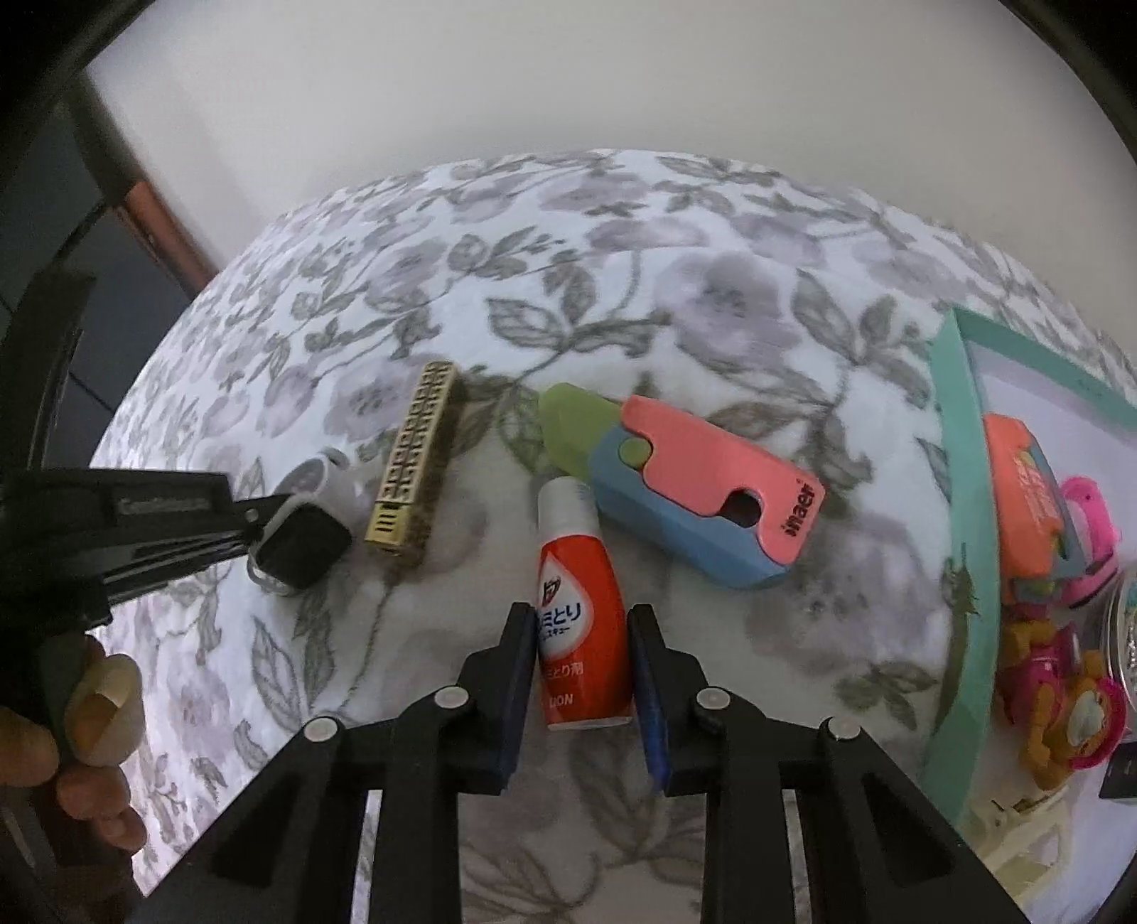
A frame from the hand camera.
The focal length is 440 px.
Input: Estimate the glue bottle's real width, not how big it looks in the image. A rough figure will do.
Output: 1 inch.
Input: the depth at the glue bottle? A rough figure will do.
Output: 4 inches.
